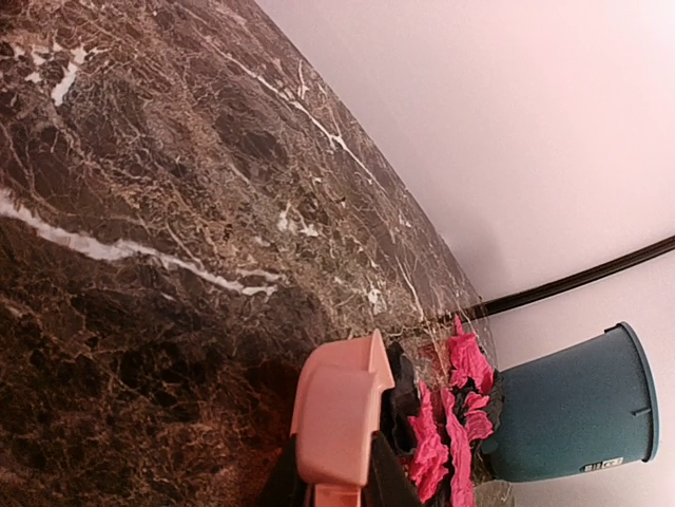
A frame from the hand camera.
Prompt: Which is farther out, the spot at (609, 356) or the spot at (185, 192)?
Response: The spot at (609, 356).

Prompt: distance from the spot at (609, 356) to the spot at (431, 329)? Say it as you would aloud.
Response: Twenty-nine centimetres.

Prompt: Depth of the spot at (431, 329) from the viewer? Say it as you would aloud.
Response: Forty-one centimetres.

Prompt: Which one is less deep in the scene, the spot at (524, 327) or the spot at (33, 199)?
Response: The spot at (33, 199).

Prompt: Need depth of the spot at (546, 62) from the camera. Say it as you would aloud.
Response: Thirty-seven centimetres.

Prompt: the depth at the spot at (127, 78)? Say it as you would aloud.
Response: Fourteen centimetres.

Prompt: Now find how far the spot at (546, 62) is from the spot at (185, 192). Say it as you would aloud.
Response: Forty-eight centimetres.

